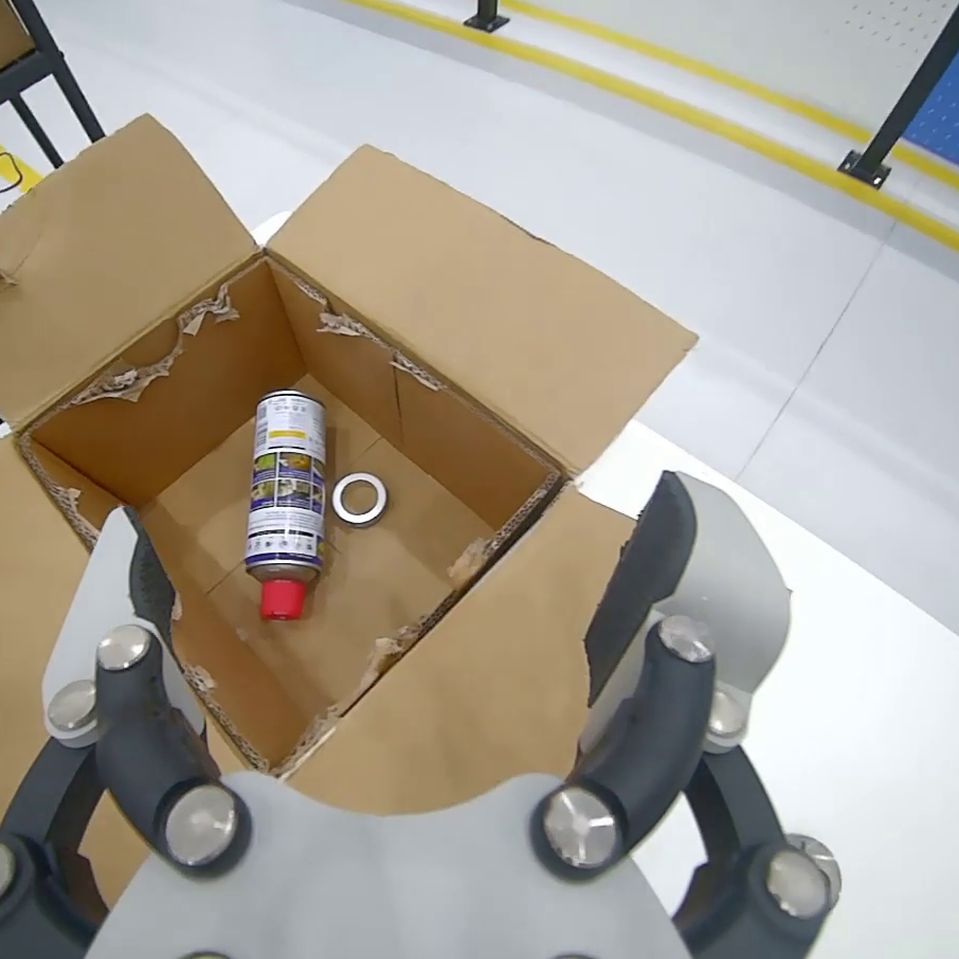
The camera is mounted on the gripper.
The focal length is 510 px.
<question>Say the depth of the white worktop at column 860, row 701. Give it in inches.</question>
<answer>14.7in.</answer>
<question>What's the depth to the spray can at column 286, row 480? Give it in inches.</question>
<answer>16.5in.</answer>
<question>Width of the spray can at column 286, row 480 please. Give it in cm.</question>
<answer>6.2cm.</answer>
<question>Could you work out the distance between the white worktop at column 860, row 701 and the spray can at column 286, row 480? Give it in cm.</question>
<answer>48.2cm.</answer>
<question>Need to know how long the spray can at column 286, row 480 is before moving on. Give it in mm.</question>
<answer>190mm.</answer>
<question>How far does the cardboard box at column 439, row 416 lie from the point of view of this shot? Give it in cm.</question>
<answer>38.4cm.</answer>
